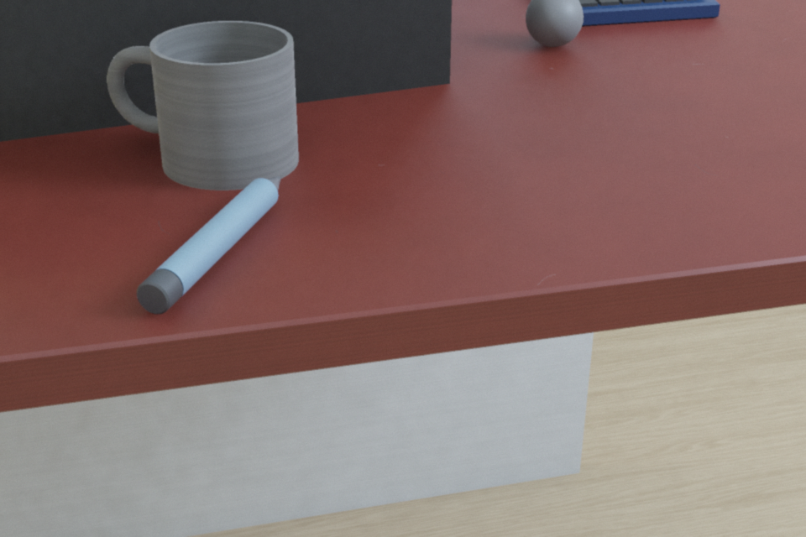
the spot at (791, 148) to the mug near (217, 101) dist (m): 0.355
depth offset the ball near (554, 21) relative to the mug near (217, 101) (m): 0.228
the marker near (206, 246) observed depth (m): 0.562
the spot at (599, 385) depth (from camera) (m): 2.112
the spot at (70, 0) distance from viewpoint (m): 0.692
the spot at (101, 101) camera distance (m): 0.728
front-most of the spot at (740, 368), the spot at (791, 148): spot at (791, 148)
